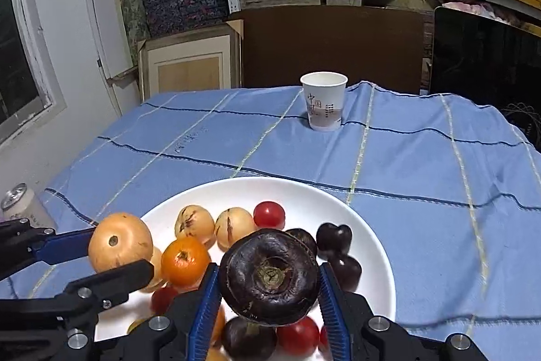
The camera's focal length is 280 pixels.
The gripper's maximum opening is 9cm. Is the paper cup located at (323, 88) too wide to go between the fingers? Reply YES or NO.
NO
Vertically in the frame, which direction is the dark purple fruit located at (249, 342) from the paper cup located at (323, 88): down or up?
down
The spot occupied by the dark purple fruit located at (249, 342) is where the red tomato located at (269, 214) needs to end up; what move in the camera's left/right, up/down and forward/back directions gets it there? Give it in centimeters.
1.4cm left; 8.7cm down; 9.0cm back
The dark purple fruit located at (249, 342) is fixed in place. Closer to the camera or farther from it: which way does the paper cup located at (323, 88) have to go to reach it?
closer
